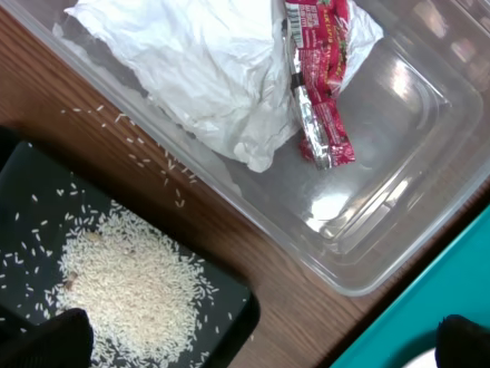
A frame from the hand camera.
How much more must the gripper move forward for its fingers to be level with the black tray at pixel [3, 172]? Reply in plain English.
Only counting the approach direction, the black tray at pixel [3, 172] is forward of the fingertip plane by 9 inches.
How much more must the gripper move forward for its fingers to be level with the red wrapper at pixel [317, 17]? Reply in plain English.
Only counting the approach direction, the red wrapper at pixel [317, 17] is forward of the fingertip plane by 8 inches.
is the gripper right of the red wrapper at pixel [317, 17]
no
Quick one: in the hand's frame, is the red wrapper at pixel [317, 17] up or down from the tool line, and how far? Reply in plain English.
The TCP, moving up or down in the gripper's own frame to center on the red wrapper at pixel [317, 17], needs to go 3 inches up.
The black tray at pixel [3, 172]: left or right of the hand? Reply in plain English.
With the gripper as reference, the black tray at pixel [3, 172] sits to the left.
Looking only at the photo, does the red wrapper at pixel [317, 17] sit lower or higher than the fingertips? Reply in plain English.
In the photo, the red wrapper at pixel [317, 17] appears higher than the fingertips.
